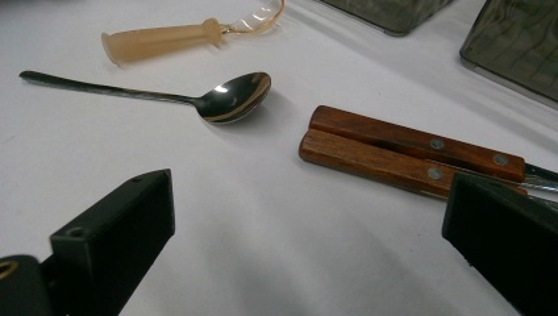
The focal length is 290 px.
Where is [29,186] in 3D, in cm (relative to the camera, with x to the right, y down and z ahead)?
(-12.9, 1.5, 14.7)

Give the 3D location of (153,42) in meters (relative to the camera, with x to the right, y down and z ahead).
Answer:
(-0.087, -0.080, 0.196)

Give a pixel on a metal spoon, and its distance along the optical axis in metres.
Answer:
[230, 95], 0.156 metres

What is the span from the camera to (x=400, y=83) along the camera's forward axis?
0.170m

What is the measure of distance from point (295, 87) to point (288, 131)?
3.5 centimetres

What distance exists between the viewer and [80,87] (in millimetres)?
190

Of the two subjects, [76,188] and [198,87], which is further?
[198,87]

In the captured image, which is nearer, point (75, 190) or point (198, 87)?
point (75, 190)

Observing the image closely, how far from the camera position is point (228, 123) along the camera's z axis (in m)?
0.155

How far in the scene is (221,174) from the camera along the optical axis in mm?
142

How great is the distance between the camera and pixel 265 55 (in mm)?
195

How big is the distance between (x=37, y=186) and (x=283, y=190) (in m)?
0.127

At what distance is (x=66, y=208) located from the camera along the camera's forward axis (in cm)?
13.7

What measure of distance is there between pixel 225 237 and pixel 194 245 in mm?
14

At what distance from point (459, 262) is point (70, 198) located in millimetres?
178

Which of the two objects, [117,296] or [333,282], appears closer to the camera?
[117,296]

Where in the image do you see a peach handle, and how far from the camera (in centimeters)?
(165, 38), 19.8 centimeters

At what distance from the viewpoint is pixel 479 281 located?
0.107 meters

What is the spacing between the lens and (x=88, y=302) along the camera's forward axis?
2.12 inches
